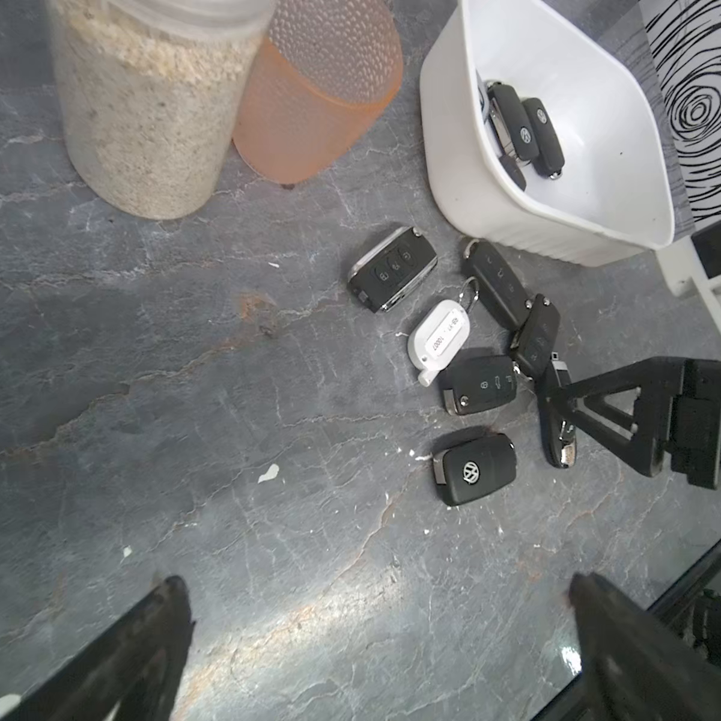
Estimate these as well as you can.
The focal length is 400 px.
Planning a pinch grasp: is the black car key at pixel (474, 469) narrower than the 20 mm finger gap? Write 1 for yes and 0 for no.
0
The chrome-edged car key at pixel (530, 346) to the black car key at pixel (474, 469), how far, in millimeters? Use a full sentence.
Going straight from the chrome-edged car key at pixel (530, 346) to the black car key at pixel (474, 469) covers 105 mm.
